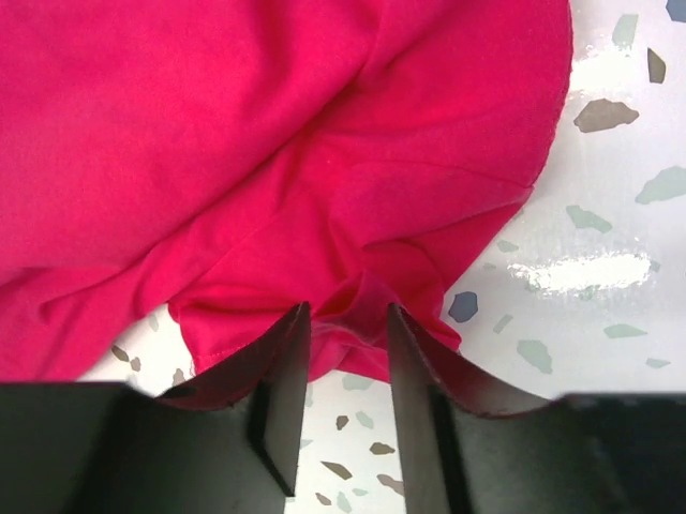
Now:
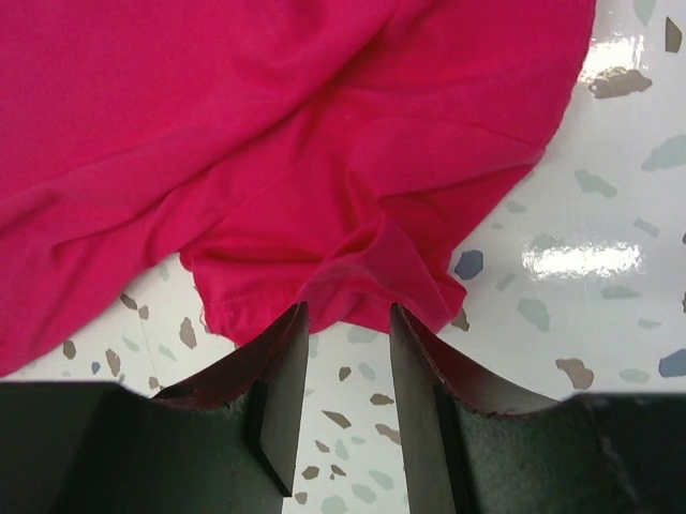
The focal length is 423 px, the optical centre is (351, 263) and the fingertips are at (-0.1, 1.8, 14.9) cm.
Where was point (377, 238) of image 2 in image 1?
[364, 285]
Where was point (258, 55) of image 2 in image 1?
[234, 101]
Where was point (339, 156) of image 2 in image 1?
[322, 202]
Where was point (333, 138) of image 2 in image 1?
[316, 183]
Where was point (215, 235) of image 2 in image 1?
[203, 284]
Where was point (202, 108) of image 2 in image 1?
[183, 158]
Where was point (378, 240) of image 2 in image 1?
[366, 287]
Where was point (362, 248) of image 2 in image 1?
[351, 296]
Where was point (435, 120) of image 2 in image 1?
[416, 164]
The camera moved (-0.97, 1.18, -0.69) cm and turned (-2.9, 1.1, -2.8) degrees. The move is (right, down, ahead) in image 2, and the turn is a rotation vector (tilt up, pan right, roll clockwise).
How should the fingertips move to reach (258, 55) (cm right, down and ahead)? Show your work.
In image 1: (234, 101)
Lens distortion: small
Without the rotation = (234, 101) rotated by (2.9, -1.1, 2.8) degrees = (231, 69)
Parallax in x = 231 - 258 = -27 px
Pixels from centre = 231 - 351 = -120 px
Depth = (focal length * move right - pixels from centre * move ahead) / parallax = (423 * (-0.97) - (-120) * (-0.69)) / (-27) = (-410.31 - 82.8) / (-27) = -493.11 / (-27) = 18.3 cm
Right of the camera = (x - centre x) * depth / focal length = (258 - 351) * 18.3 / 423 = -4.0 cm
Down from the camera = (y - centre y) * depth / focal length = (55 - 263) * 18.3 / 423 = -9.0 cm
Offset = (right, down, depth) - fingertips = (-4.0, -9.0, 18.3) - (-0.1, 1.8, 14.9) = (-3.9, -10.8, 3.4) cm
Between the fingers? no
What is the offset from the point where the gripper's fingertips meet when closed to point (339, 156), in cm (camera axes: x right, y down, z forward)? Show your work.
In image 1: (322, 202)
Lens distortion: small
Without the rotation = (322, 202) rotated by (2.9, -1.1, 2.8) degrees = (317, 178)
Parallax in x = 317 - 339 = -22 px
Pixels from centre = 317 - 351 = -34 px
Depth = (focal length * move right - pixels from centre * move ahead) / parallax = (423 * (-0.97) - (-34) * (-0.69)) / (-22) = (-410.31 - 23.46) / (-22) = -433.77 / (-22) = 19.7 cm
Right of the camera = (x - centre x) * depth / focal length = (339 - 351) * 19.7 / 423 = -0.6 cm
Down from the camera = (y - centre y) * depth / focal length = (156 - 263) * 19.7 / 423 = -5.0 cm
Offset = (right, down, depth) - fingertips = (-0.6, -5.0, 19.7) - (-0.1, 1.8, 14.9) = (-0.5, -6.8, 4.8) cm
Between the fingers? no
